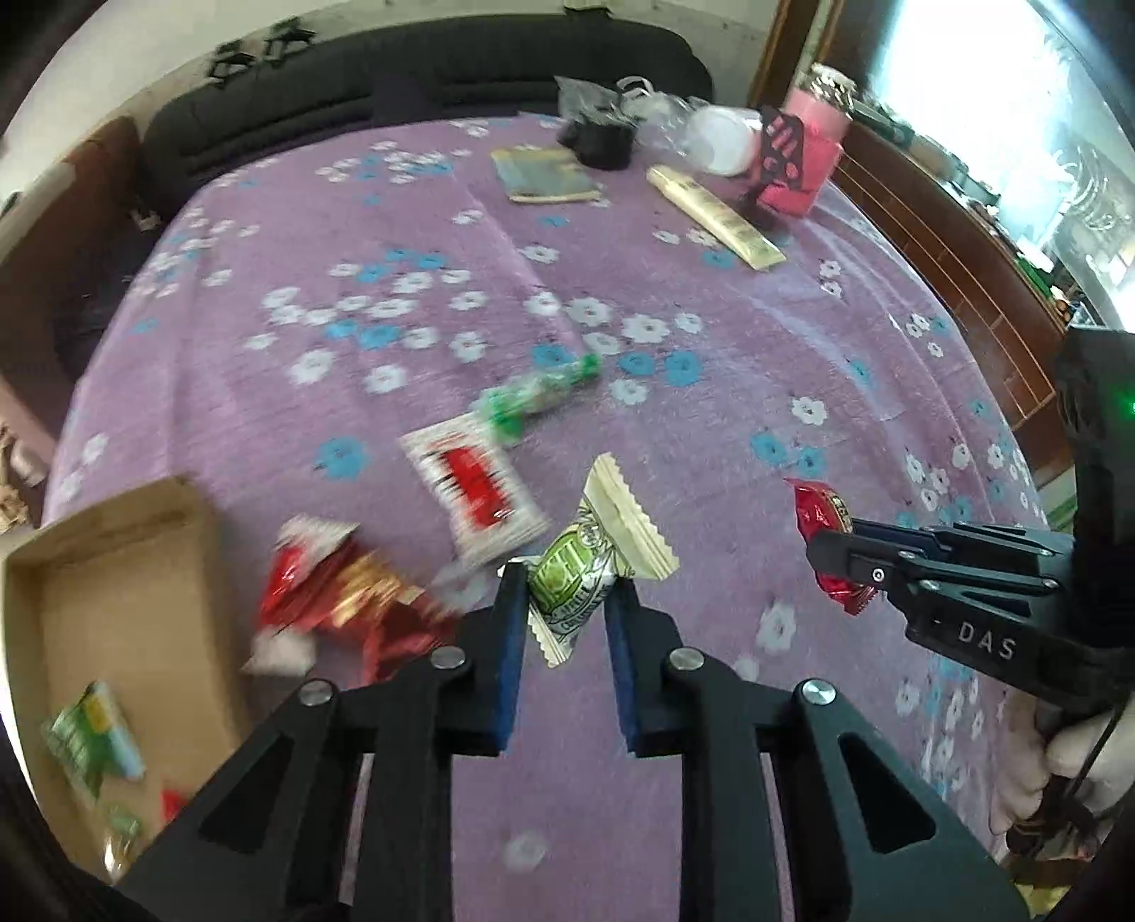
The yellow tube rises two centimetres from the table.
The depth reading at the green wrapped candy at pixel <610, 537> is eleven centimetres.
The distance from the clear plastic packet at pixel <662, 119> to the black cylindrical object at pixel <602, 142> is eight centimetres.
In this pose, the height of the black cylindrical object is five centimetres.
